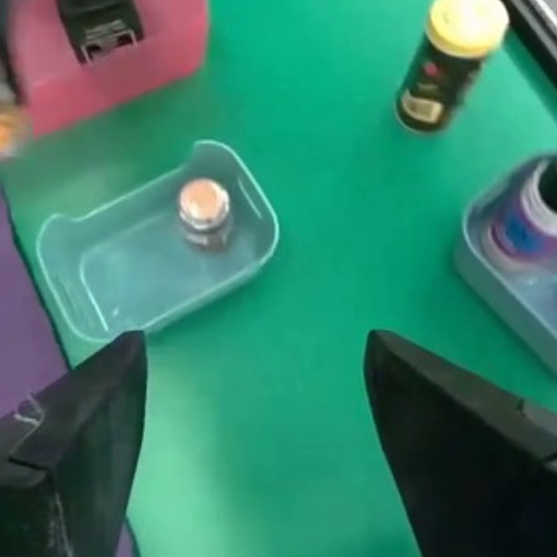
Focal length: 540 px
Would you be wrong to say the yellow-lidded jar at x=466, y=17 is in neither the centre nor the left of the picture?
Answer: no
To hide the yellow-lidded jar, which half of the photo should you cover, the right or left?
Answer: right
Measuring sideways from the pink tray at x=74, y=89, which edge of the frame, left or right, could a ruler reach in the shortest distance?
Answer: left
